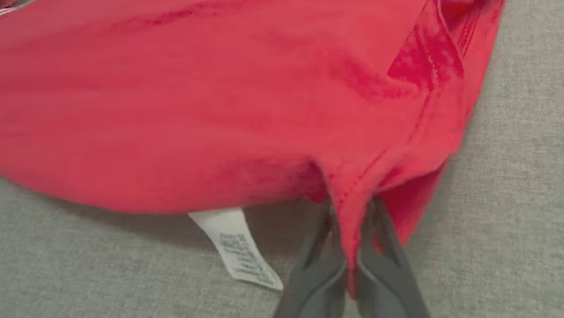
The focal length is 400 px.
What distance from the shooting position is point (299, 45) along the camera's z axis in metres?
0.209

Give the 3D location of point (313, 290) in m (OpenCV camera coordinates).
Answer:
(0.006, 0.023, 0.071)

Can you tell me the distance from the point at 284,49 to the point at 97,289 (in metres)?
0.138

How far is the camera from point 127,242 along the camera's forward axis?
0.559ft

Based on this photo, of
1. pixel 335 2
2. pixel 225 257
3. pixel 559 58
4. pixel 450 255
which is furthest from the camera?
pixel 335 2

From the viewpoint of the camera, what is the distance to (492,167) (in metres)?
0.141

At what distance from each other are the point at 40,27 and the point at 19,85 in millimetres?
83

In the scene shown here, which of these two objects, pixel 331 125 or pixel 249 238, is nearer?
pixel 249 238

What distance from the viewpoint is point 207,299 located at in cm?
14.4

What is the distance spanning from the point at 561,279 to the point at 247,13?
0.219 metres

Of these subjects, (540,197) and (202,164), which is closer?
(540,197)

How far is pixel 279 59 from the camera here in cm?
20.6

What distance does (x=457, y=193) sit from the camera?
13.8 cm

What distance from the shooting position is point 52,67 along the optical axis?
0.849ft

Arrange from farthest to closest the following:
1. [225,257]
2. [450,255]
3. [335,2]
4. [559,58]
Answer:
1. [335,2]
2. [559,58]
3. [225,257]
4. [450,255]

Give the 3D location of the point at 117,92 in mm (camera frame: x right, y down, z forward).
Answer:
(-85, -34, 223)

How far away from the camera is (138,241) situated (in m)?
0.169

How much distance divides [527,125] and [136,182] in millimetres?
159

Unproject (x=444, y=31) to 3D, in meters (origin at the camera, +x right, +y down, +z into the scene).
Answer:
(0.074, -0.058, 0.174)

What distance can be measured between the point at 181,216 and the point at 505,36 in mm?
177

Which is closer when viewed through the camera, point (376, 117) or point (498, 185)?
point (498, 185)

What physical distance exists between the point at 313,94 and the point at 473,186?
82 mm

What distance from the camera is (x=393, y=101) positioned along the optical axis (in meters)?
0.167
